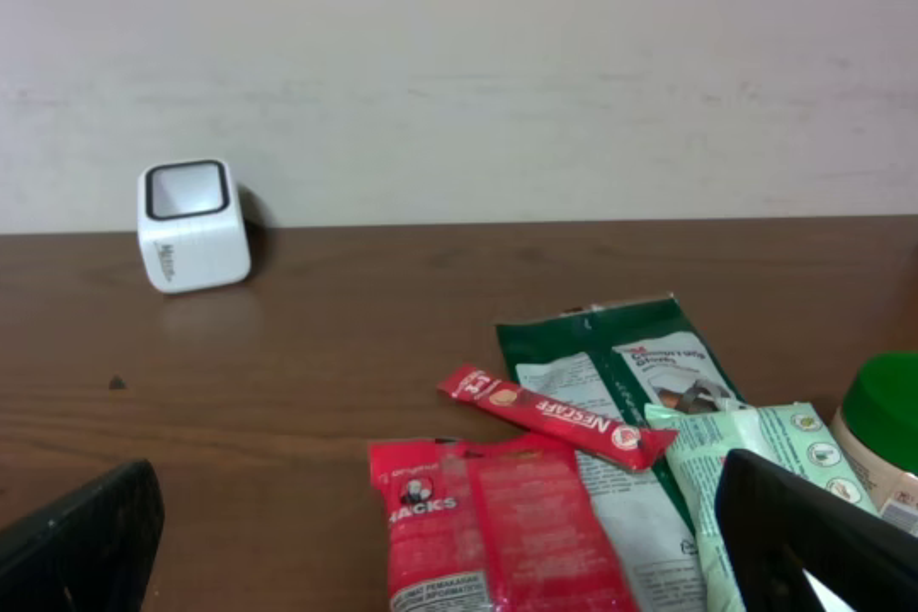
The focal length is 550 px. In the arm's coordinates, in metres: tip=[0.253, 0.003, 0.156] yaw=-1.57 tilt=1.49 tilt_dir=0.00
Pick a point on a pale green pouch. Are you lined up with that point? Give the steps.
Pale green pouch: at (781, 432)
Spot straight below the gripper: below the image
Error right in the image: about 0.166 m
Error up in the image: about 0.139 m
Image right, in the arm's axes = (cos(yaw), sin(yaw)) = (cos(-1.57), sin(-1.57)) = (0.001, -1.000)
Image up, in the arm's axes = (-sin(yaw), cos(yaw)) = (1.000, 0.001)
Move = error right * image right + error up * image up = 0.166 * (0.001, -1.000) + 0.139 * (1.000, 0.001) = (0.139, -0.166) m
New position = tip + move = (0.253, 0.003) + (0.139, -0.166) = (0.392, -0.163) m
Length of the move = sqrt(0.139^2 + (-0.166)^2) = 0.217 m
Lined up (within 0.02 m)? 0.217 >= 0.02, so no
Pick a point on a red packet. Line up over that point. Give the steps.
Red packet: at (629, 444)
Spot straight below the gripper: below the image
Error right in the image: about 0.097 m
Error up in the image: about 0.149 m
Image right, in the arm's axes = (cos(yaw), sin(yaw)) = (cos(-1.57), sin(-1.57)) = (0.001, -1.000)
Image up, in the arm's axes = (-sin(yaw), cos(yaw)) = (1.000, 0.001)
Move = error right * image right + error up * image up = 0.097 * (0.001, -1.000) + 0.149 * (1.000, 0.001) = (0.149, -0.097) m
New position = tip + move = (0.253, 0.003) + (0.149, -0.097) = (0.402, -0.094) m
Length of the move = sqrt(0.149^2 + (-0.097)^2) = 0.178 m
Lined up before the move (within 0.02 m)? 0.178 >= 0.02, so no
